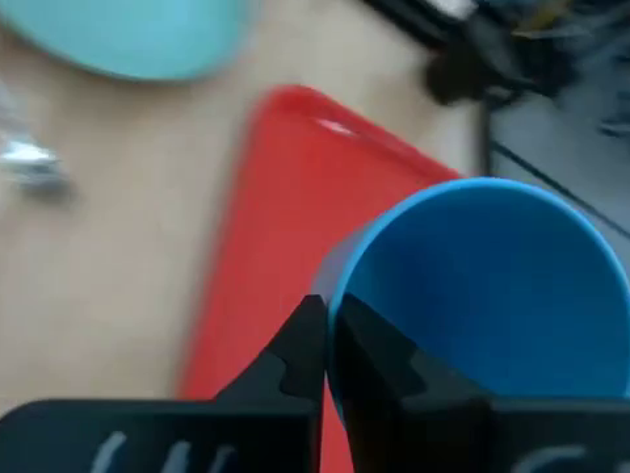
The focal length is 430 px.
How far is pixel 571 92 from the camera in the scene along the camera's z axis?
3167 millimetres

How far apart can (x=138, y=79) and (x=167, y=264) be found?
15.5cm

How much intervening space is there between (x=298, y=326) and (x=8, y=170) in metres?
0.295

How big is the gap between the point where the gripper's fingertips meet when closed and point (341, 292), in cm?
1.7

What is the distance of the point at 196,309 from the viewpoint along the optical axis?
12.83 inches

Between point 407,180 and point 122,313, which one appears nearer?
point 122,313

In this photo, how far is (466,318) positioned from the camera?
5.93 inches

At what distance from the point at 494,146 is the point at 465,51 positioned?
0.513ft

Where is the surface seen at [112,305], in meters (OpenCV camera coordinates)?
(-0.146, 0.050, 0.292)

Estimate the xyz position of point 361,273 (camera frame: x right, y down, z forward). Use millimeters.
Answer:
(17, 14, 164)

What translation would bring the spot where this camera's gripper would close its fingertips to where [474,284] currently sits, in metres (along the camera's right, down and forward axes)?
(0.052, -0.003, 0.037)

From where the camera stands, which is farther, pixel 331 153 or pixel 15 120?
pixel 331 153

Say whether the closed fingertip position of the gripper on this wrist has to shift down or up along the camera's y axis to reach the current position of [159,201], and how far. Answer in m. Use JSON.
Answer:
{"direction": "up", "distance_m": 0.048}

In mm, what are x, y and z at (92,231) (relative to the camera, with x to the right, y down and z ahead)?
(-165, -3, 299)

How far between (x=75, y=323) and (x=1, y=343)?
4.3 centimetres

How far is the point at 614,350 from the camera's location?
11.5 centimetres

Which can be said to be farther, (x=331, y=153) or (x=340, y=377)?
(x=331, y=153)

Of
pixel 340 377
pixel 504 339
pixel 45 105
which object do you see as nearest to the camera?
pixel 340 377

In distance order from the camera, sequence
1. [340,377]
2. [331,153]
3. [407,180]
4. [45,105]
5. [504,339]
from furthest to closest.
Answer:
[407,180]
[331,153]
[45,105]
[504,339]
[340,377]

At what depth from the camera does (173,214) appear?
0.338 m

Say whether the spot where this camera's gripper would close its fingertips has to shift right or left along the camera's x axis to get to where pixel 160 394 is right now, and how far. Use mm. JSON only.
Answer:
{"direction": "left", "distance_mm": 112}

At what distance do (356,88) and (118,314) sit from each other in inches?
14.78

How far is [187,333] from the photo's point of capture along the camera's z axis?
1.038 ft

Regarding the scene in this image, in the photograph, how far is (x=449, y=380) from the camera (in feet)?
0.209

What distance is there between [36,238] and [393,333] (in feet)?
0.936

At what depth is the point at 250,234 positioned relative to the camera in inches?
14.65

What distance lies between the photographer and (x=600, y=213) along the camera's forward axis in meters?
2.841
